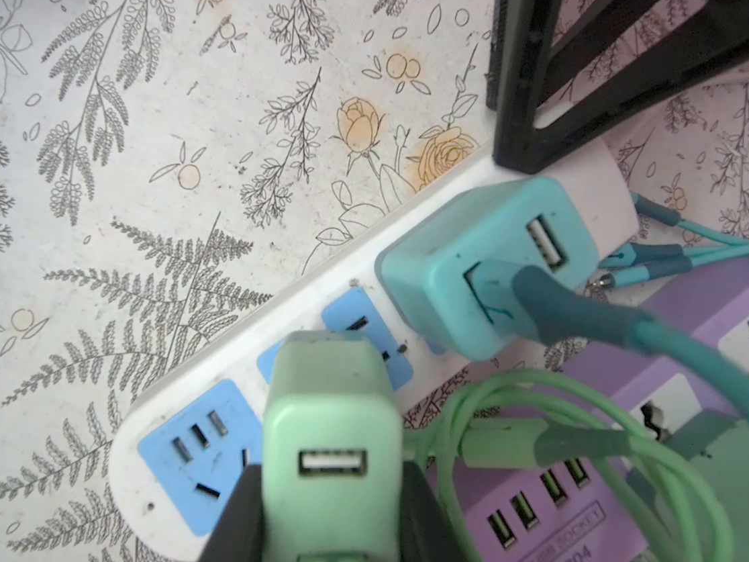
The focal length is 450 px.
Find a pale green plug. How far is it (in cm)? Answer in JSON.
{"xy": [333, 422], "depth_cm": 7.9}
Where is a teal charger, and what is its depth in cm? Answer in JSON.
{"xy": [516, 221], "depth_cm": 11.2}
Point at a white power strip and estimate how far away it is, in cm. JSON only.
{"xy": [588, 173], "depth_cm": 15.3}
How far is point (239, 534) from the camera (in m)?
0.07
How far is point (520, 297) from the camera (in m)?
0.10
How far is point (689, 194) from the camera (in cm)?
19.0
